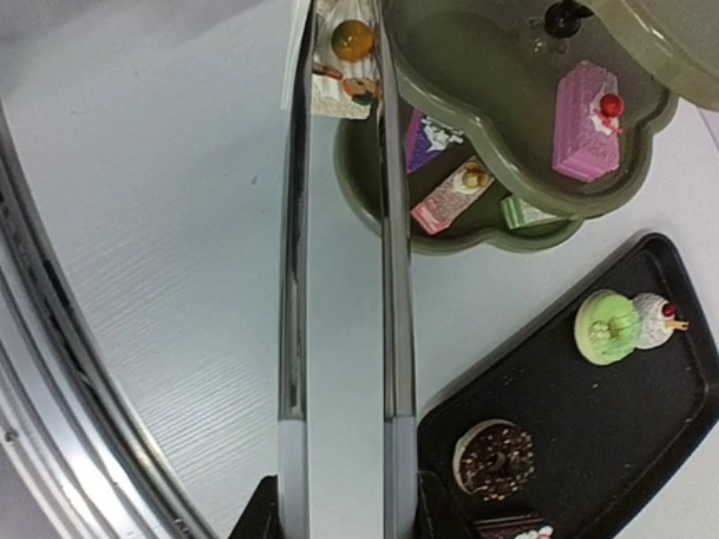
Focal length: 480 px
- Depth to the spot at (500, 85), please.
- 26.9 centimetres
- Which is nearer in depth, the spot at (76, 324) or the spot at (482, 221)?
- the spot at (76, 324)
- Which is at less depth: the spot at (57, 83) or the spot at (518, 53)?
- the spot at (518, 53)
